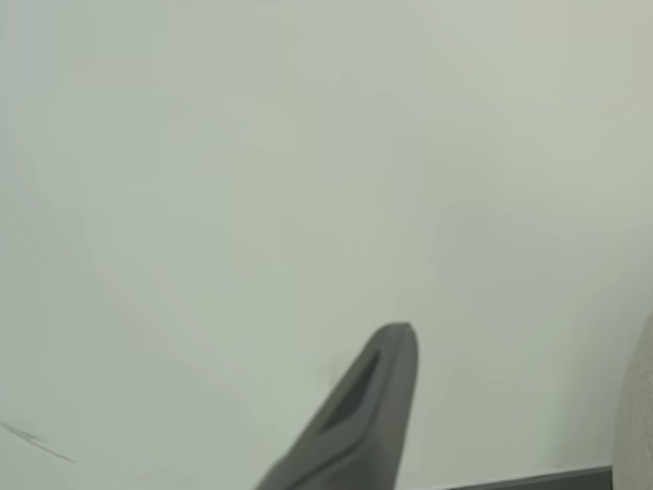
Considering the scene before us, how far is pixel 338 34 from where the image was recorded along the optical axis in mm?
361

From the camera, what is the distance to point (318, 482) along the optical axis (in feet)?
0.256

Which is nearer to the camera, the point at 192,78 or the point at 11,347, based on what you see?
the point at 192,78

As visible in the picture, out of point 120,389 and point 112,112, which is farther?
point 120,389

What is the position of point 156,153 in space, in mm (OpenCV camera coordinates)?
(-90, -49, 421)

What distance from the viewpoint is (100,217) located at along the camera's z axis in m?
0.454

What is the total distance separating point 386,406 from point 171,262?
38.6 centimetres

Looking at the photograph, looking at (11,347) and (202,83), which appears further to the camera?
(11,347)

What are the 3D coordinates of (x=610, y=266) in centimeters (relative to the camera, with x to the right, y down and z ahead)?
(17.6, 1.2, 39.7)

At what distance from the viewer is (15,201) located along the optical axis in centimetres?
46.0

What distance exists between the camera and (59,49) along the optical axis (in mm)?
400

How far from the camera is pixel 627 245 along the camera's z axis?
15.18 inches

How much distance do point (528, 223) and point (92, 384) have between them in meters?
0.341

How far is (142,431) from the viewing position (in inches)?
22.06

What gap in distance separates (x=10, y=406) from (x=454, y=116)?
0.409 m

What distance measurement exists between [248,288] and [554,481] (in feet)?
0.946

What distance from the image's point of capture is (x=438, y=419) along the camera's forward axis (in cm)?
50.0

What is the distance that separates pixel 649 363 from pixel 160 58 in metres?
0.289

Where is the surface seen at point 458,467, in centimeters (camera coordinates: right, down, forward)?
(10.5, 18.1, 52.9)

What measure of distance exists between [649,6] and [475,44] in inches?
3.48

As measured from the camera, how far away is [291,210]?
0.424 metres
